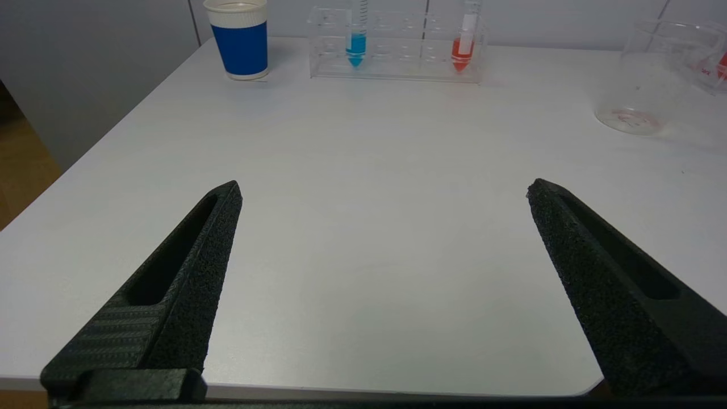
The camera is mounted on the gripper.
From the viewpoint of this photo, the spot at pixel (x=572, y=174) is 36 centimeters away.
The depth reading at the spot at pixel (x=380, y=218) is 31 centimeters.
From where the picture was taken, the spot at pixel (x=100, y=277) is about 26 centimeters away.
